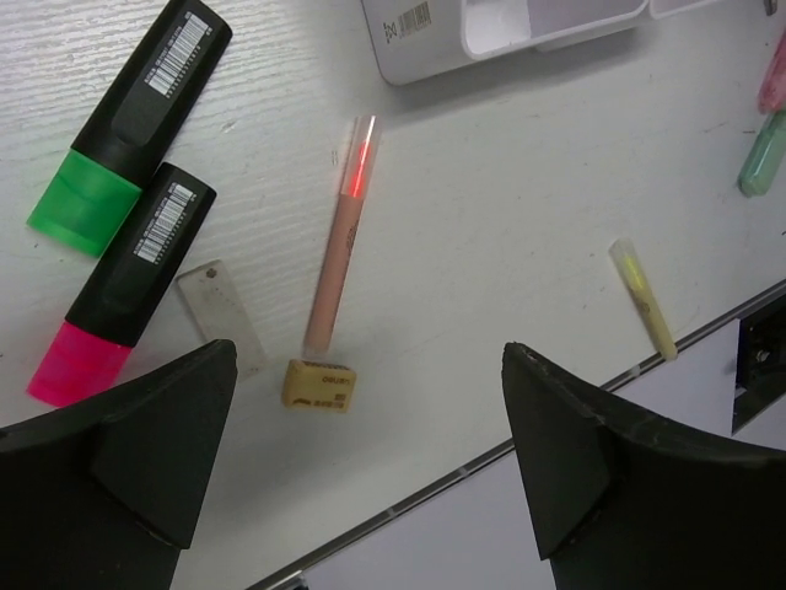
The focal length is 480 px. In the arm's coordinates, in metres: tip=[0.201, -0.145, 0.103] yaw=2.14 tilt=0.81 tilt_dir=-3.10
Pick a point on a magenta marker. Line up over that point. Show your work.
Magenta marker: at (107, 318)
Going straight down, the gripper lands at: (282, 299)
Gap right in the picture ≈ -0.074 m
Gap up in the picture ≈ 0.002 m
Picture right, in the arm's axes = (cos(yaw), sin(yaw)) = (cos(2.14), sin(2.14)) = (-0.539, 0.842)
Picture up, in the arm's axes = (-sin(yaw), cos(yaw)) = (-0.842, -0.539)
Move = gap right · picture right + gap up · picture up = -0.074 · (-0.539, 0.842) + 0.002 · (-0.842, -0.539) = (0.038, -0.063) m
Goal = tip + move = (0.201, -0.145) + (0.038, -0.063) = (0.239, -0.208) m
Length of the move = √(0.038² + (-0.063)²) = 0.074 m
Lined up before the move (within 0.02 m)? 0.074 ≥ 0.02, so no
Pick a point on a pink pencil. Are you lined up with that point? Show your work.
Pink pencil: at (366, 125)
Going straight down, the gripper lands at: (282, 299)
Gap right in the picture ≈ 0.041 m
Gap up in the picture ≈ 0.081 m
Picture right, in the arm's axes = (cos(yaw), sin(yaw)) = (cos(2.14), sin(2.14)) = (-0.539, 0.842)
Picture up, in the arm's axes = (-sin(yaw), cos(yaw)) = (-0.842, -0.539)
Move = gap right · picture right + gap up · picture up = 0.041 · (-0.539, 0.842) + 0.081 · (-0.842, -0.539) = (-0.090, -0.009) m
Goal = tip + move = (0.201, -0.145) + (-0.090, -0.009) = (0.111, -0.154) m
Length of the move = √((-0.090)² + (-0.009)²) = 0.090 m
Lined up (within 0.02 m)? 0.090 ≥ 0.02, so no
